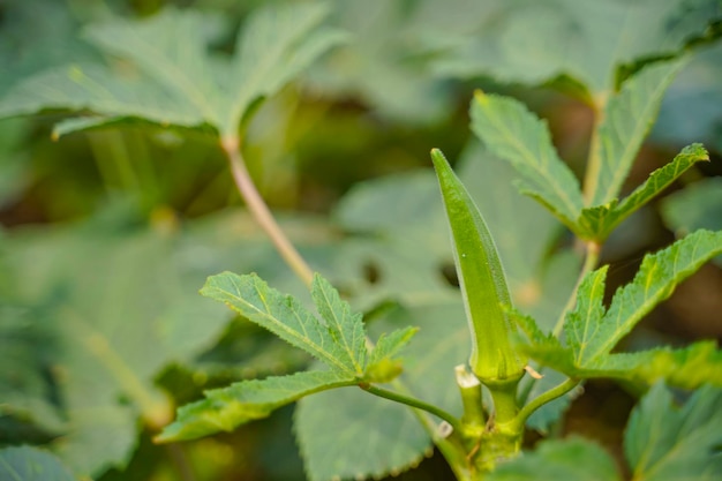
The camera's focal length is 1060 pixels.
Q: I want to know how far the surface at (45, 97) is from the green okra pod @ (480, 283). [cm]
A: 26.6
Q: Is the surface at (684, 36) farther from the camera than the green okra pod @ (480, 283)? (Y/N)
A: Y
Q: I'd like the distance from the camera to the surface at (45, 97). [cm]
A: 55.0
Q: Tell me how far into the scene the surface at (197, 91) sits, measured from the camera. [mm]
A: 600
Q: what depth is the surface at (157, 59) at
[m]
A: 0.617
